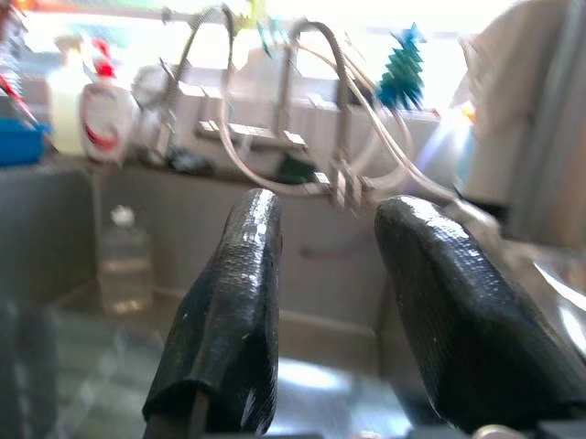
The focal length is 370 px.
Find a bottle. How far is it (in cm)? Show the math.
Location: (124, 264)
Edges: (122, 206), (127, 312)
Size in pixels = √((127 - 122)² + (312 - 206)²) = 106 px
Real size ≈ 17.5 cm
Distance from the camera = focal length · real size / size in pixels = 370 · 17.5 / 106 = 61.1 cm
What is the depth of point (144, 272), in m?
0.591
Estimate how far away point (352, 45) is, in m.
0.553
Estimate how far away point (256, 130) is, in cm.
57.0
